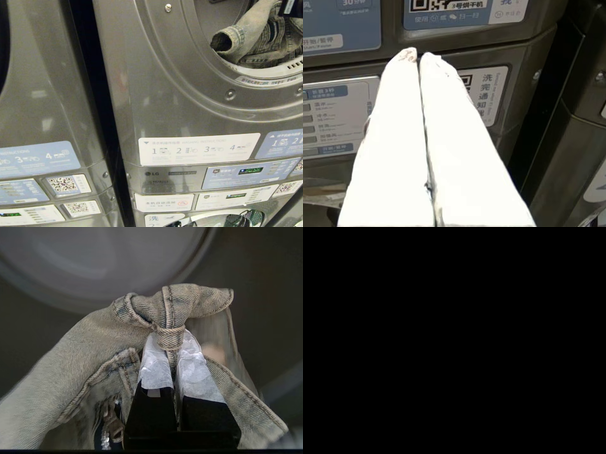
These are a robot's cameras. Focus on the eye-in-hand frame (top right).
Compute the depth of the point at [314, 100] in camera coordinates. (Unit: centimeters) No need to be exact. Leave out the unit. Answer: 36
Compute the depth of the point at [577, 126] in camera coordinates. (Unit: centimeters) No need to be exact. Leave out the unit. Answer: 54
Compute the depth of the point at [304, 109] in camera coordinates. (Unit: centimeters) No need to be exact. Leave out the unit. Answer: 37
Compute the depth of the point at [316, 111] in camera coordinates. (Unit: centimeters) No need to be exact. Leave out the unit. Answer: 37
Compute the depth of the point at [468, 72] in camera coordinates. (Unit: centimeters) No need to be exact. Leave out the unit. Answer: 40
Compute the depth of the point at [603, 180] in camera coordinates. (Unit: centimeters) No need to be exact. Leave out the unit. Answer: 60
